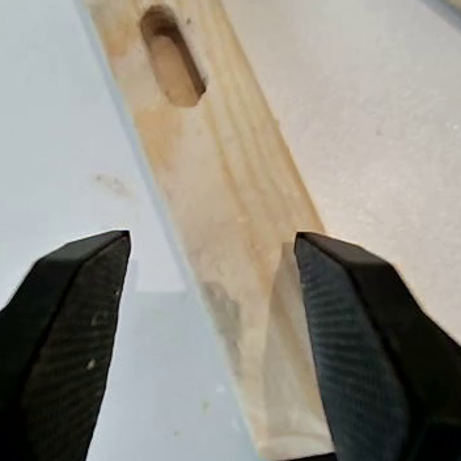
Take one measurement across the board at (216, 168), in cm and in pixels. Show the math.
Actual span ≈ 3.7 cm
Edges: (160, 190), (285, 142)
Span in the image = √((285 − 160)² + (190 − 142)²) = 134 px
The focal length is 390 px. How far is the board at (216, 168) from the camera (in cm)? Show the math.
Depth = focal length × actual span ÷ span in the image = 390 × 3.7 ÷ 134 = 10.8 cm
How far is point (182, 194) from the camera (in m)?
0.11
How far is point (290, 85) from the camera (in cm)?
12.4
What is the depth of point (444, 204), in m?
0.12
